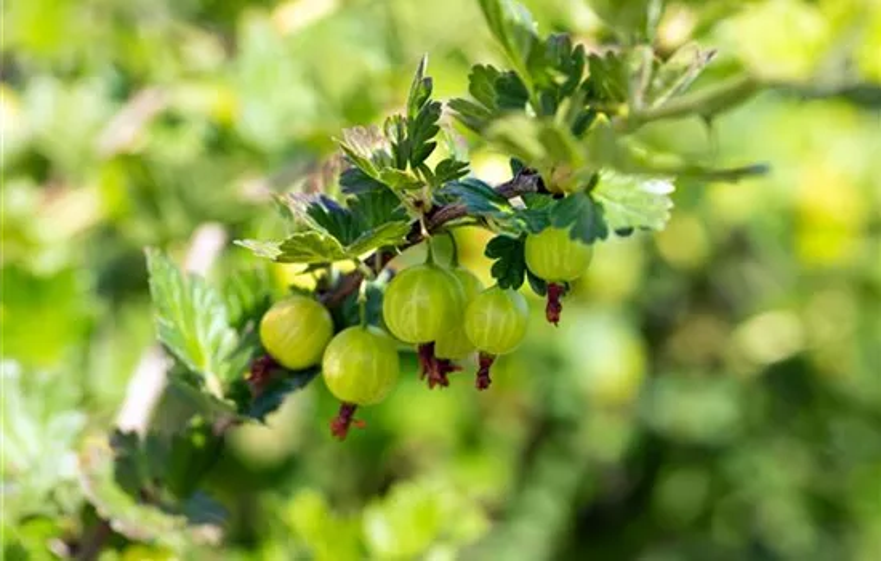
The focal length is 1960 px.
How much length does the ripening berry located at (495,327) have in centimeters? Leave out the unit. Answer: 1.9
Before I do anything, I need to know how wide the ripening berry located at (495,327) is. Measure in centimeters. Leave out the unit. Answer: 1.2
What is the distance between the camera and the serrated leaf located at (132,507) in centimeters? Leave out the unit. Answer: 43.7
Along the viewing direction, how far away is the gooseberry located at (359,371) in centimeters? Leave out the unit. Answer: 38.4
Set the gripper width for the gooseberry located at (359,371): how wide is it in centimeters? Leave out the unit. Answer: 1.5
How long is the gooseberry located at (359,371) at its longest point in centimeters? Leave out the unit. Answer: 2.3
Please estimate the real-world length of the gooseberry cluster located at (420,324), taking its longest visible dimension. Measure in centimeters. Leave out the unit. Answer: 6.4
